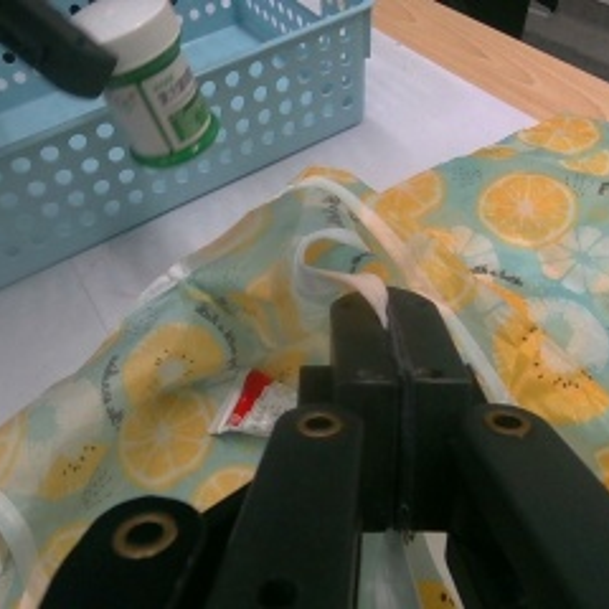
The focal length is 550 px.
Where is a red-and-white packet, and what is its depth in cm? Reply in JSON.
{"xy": [260, 399], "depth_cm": 24.4}
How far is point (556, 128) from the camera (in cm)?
34.4
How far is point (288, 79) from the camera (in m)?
0.322
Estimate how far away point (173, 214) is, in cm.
34.4
